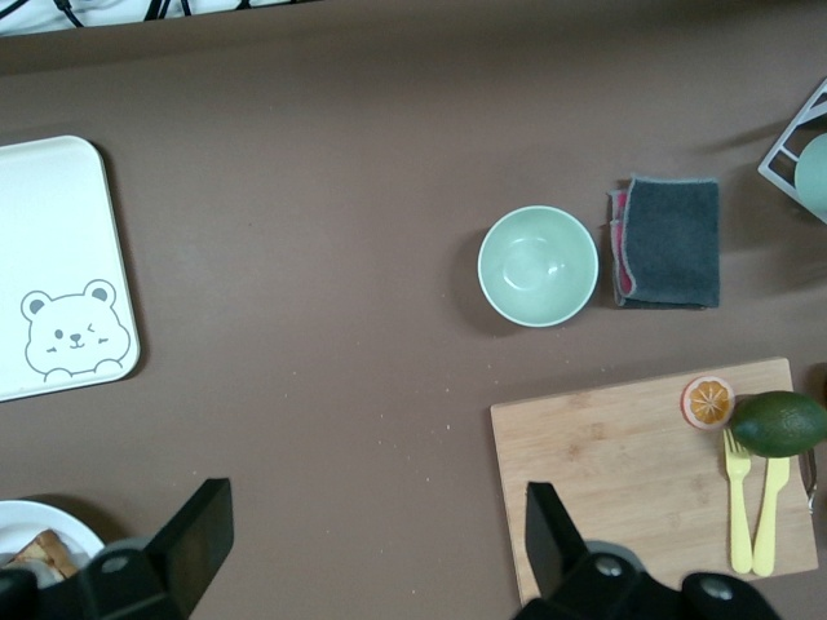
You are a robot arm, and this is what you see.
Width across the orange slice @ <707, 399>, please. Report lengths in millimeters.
approx. 58 mm
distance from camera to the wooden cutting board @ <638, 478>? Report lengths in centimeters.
approx. 53.9 cm
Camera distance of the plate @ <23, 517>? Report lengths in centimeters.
approx. 53.0 cm
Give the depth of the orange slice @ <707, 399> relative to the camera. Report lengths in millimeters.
approx. 533 mm
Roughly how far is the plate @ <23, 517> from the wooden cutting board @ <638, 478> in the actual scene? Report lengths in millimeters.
approx. 662 mm
